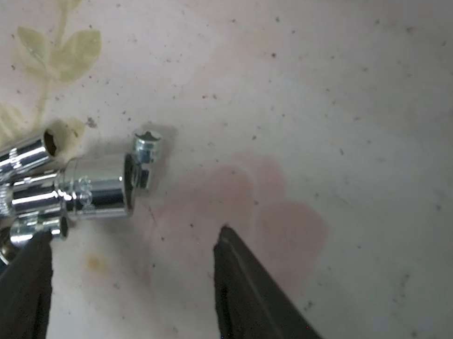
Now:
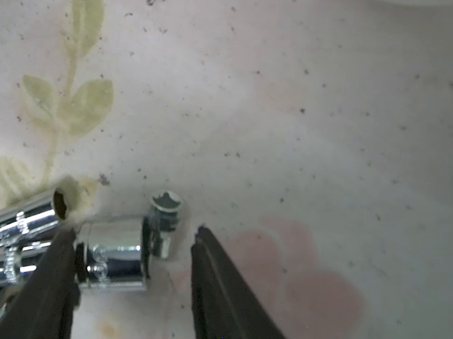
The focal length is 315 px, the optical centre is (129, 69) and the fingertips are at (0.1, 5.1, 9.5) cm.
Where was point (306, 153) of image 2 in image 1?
[277, 94]
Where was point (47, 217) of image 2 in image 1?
[38, 154]
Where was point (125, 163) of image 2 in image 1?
[111, 106]
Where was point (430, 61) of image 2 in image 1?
[388, 5]
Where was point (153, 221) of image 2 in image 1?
[135, 157]
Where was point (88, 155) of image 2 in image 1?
[76, 100]
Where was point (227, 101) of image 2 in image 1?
[205, 47]
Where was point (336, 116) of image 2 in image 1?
[304, 60]
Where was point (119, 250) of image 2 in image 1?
[103, 180]
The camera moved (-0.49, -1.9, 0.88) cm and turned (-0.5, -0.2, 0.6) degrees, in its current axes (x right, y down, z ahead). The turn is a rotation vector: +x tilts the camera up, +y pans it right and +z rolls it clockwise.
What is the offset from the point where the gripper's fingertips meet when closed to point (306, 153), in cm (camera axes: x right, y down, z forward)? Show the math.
In image 1: (277, 94)
Lens distortion: small
Corrected for the turn = (277, 94) rotated by (0.5, 0.2, -0.6) degrees = (278, 90)
Parallax in y = 90 − 153 = -63 px
Pixels from centre = 90 − 69 = 21 px
Depth = (focal length × move down − pixels from centre × move ahead) / parallax = (315 × (-1.9) − 21 × 0.88) / (-63) = (-598.5 − 18.48) / (-63) = -616.98 / (-63) = 9.8 cm
Right of the camera ≈ 5.5 cm
Down from the camera ≈ 2.4 cm
From the fingertips = (right, down, depth) − fingertips = (5.5, 2.4, 9.8) − (0.1, 5.1, 9.5) = (5.4, -2.7, 0.3) cm
Between the fingers? no
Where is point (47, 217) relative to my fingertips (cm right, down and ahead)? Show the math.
In image 1: (38, 154)
Lens distortion: small
Corrected for the turn = (38, 154) rotated by (0.5, 0.2, -0.6) degrees = (40, 152)
Parallax in y = 152 − 217 = -65 px
Pixels from centre = 152 − 69 = 83 px
Depth = (focal length × move down − pixels from centre × move ahead) / parallax = (315 × (-1.9) − 83 × 0.88) / (-65) = (-598.5 − 73.04) / (-65) = -671.54 / (-65) = 10.3 cm
Right of the camera ≈ -2.7 cm
Down from the camera ≈ 4.5 cm
From the fingertips = (right, down, depth) − fingertips = (-2.7, 4.5, 10.3) − (0.1, 5.1, 9.5) = (-2.8, -0.6, 0.8) cm
Between the fingers? maybe
